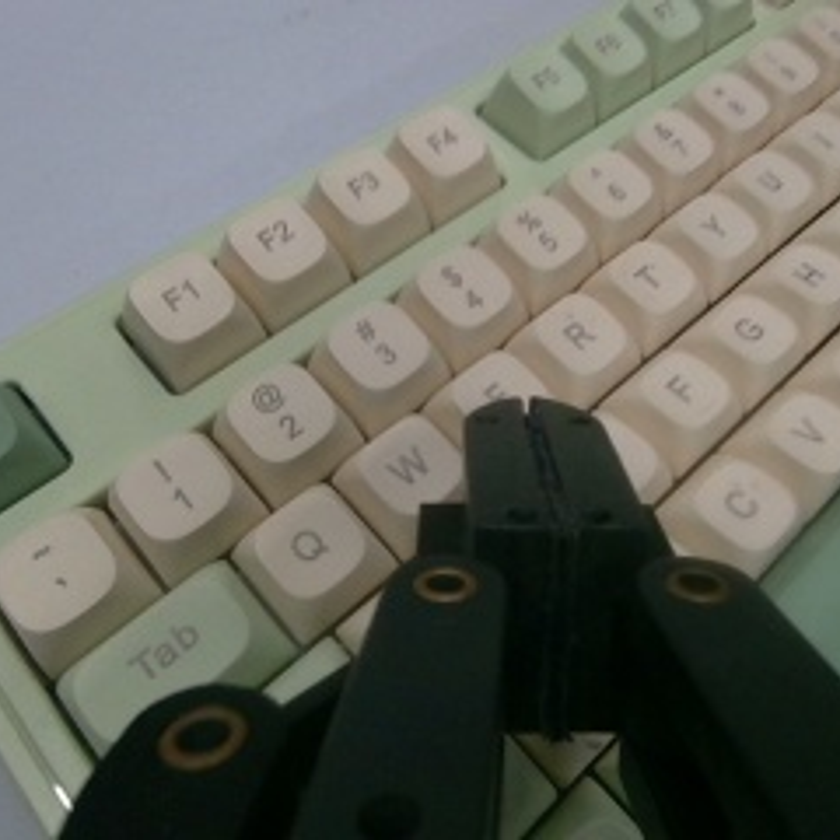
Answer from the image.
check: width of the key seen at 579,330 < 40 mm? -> yes
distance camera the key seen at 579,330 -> About 0.13 m from the camera.
